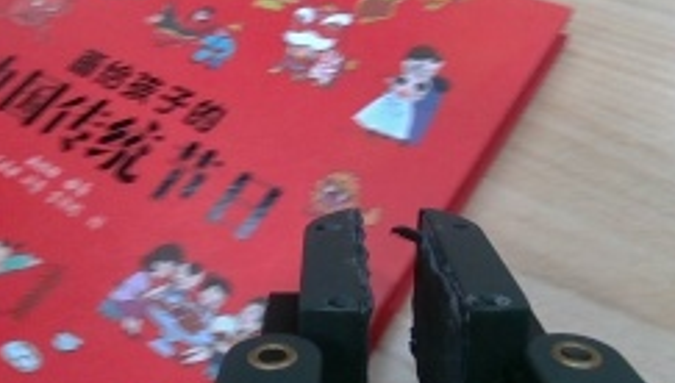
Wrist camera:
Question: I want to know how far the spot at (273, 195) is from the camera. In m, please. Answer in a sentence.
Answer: The camera is 0.14 meters from the spot at (273, 195).

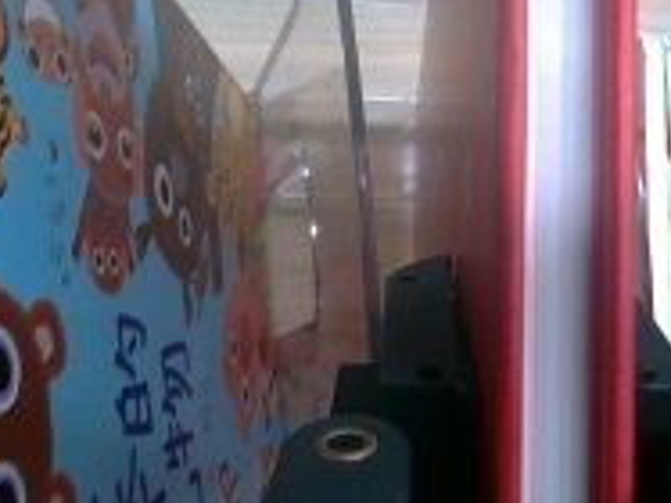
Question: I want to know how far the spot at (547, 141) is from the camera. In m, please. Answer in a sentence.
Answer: The camera is 0.07 meters from the spot at (547, 141).

